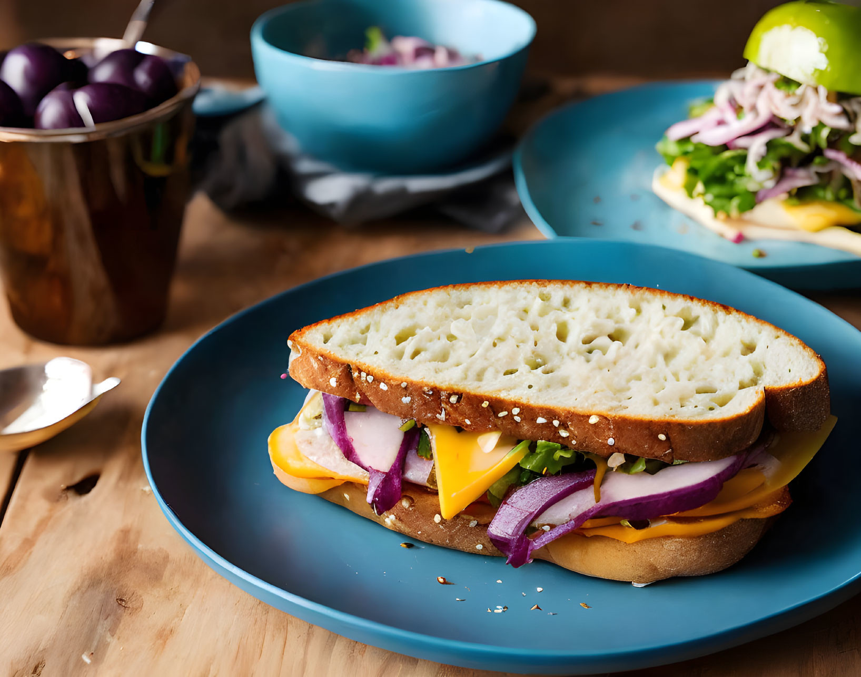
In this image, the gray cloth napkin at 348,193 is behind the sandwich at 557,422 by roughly 17 cm.
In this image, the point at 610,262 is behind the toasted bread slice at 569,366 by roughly 9 cm.
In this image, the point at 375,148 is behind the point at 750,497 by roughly 18 cm.
